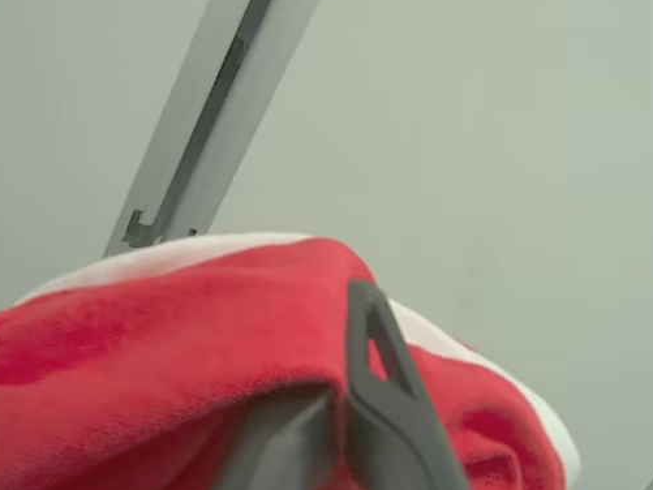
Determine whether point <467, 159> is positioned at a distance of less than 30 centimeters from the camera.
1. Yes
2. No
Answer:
2
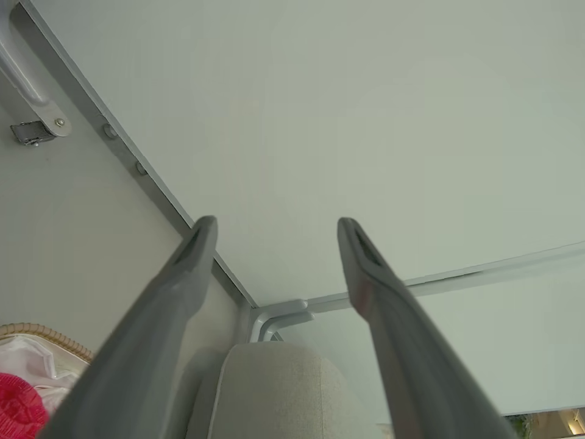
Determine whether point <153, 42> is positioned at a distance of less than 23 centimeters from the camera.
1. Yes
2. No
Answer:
2
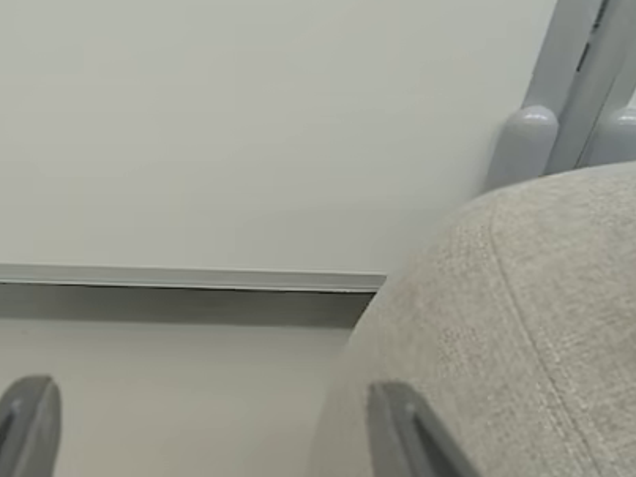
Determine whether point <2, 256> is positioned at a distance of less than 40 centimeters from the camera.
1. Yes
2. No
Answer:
2
